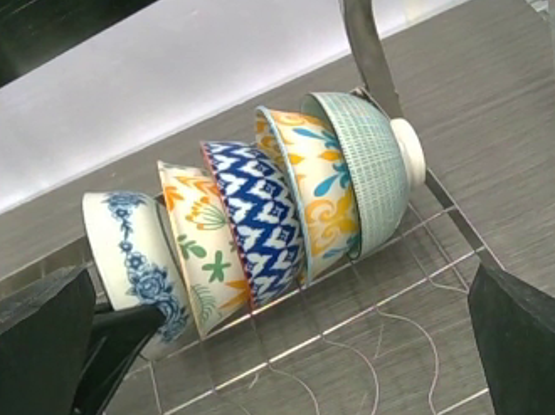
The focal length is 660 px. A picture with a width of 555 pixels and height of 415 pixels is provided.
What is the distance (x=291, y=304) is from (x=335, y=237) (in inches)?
4.52

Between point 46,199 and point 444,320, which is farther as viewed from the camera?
point 46,199

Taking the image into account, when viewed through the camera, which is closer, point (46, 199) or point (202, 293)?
point (202, 293)

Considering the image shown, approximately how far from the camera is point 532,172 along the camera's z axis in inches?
18.98

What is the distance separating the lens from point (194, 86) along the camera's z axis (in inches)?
26.76

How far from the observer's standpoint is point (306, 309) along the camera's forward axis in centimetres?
48.2

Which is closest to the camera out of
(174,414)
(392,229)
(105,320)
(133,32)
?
(105,320)

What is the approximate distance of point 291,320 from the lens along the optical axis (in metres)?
0.481

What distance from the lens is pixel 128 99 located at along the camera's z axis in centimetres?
67.6

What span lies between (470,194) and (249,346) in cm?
19.8

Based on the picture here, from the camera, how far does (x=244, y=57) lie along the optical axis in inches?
26.28

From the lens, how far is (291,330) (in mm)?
476

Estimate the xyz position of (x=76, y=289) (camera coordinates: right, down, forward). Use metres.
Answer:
(-0.043, 0.018, 0.142)

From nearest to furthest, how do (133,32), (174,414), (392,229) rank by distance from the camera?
(392,229) → (174,414) → (133,32)

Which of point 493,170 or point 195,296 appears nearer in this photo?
point 195,296

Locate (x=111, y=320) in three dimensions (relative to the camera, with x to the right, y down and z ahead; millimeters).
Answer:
(-94, 64, 378)

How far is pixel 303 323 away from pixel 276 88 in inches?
11.18

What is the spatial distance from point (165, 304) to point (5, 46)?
285mm

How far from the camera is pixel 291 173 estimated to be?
14.84 inches

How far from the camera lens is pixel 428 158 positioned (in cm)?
52.9

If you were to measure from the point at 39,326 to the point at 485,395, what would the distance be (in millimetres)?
333

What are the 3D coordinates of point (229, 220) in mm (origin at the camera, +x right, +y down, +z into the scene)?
(-27, 8, 377)

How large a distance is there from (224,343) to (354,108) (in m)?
0.204
